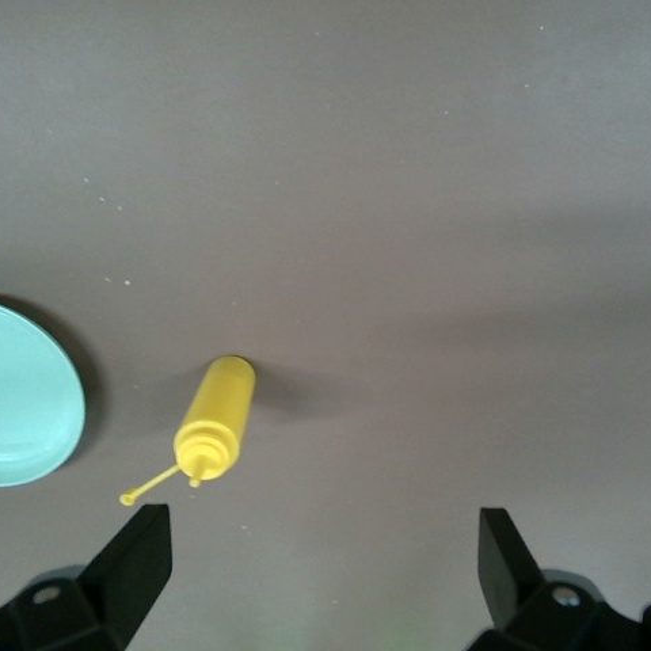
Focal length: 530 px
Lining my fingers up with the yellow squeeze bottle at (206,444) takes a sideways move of 10 cm to the left.
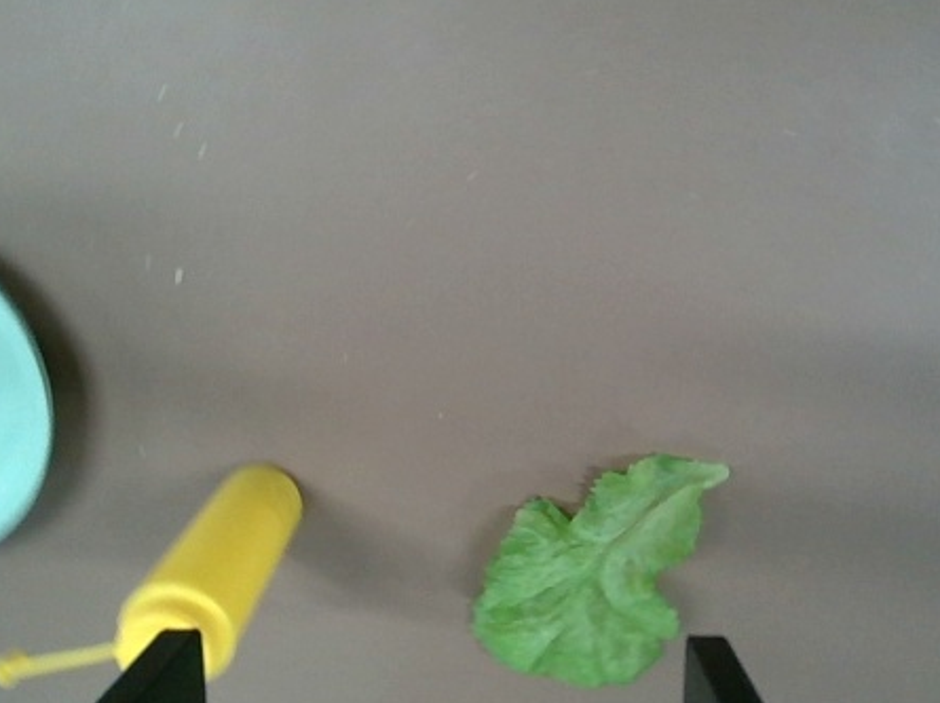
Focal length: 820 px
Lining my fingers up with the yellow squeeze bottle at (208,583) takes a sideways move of 11 cm to the left.
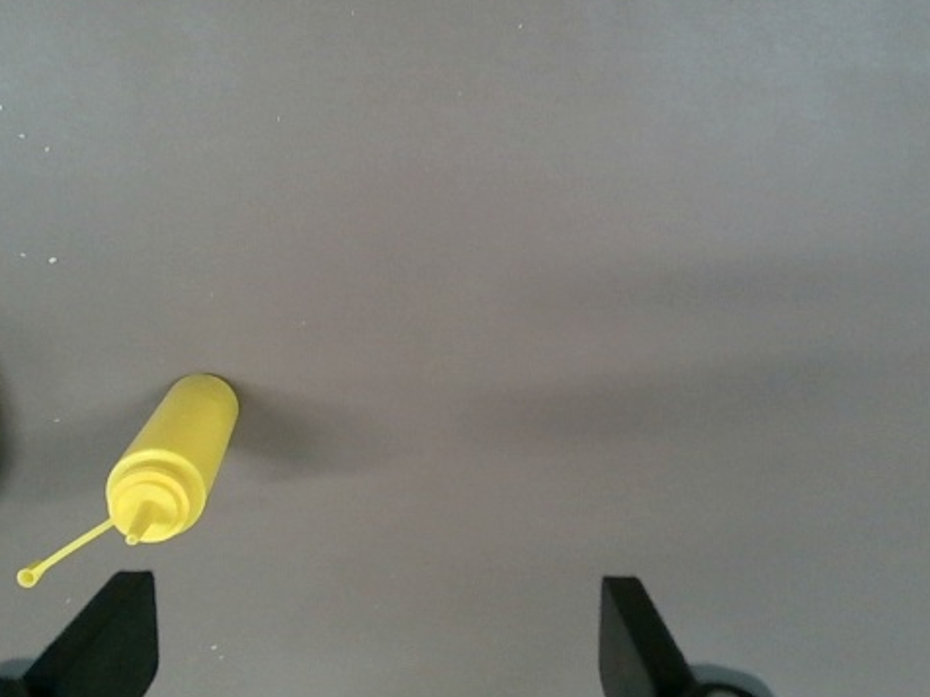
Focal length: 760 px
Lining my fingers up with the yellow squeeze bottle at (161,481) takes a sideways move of 12 cm to the left.
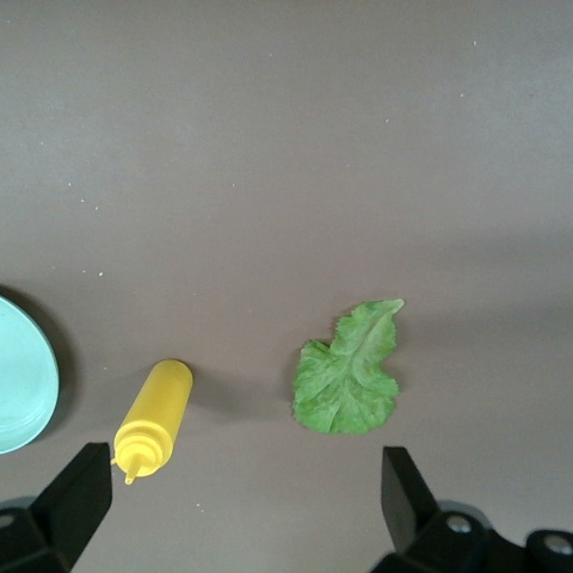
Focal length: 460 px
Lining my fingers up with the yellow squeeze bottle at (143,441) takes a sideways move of 9 cm to the left.
